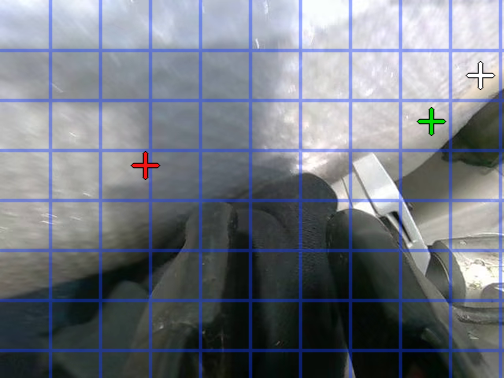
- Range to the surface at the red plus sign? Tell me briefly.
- I'd estimate 11.0 cm.
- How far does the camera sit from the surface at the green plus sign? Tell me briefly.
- The depth is 18.9 cm.
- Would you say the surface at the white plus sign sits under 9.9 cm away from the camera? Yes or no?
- no
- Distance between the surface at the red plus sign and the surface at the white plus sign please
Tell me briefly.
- About 18.3 cm.
